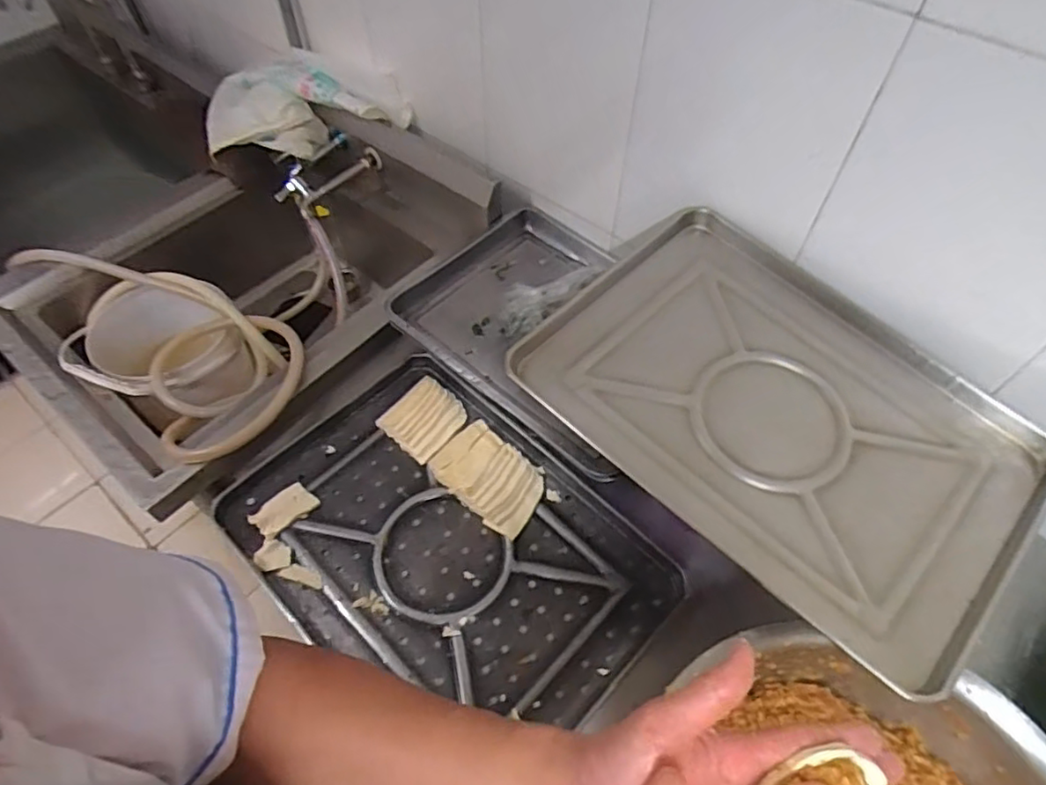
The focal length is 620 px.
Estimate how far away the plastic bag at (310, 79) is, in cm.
120.0
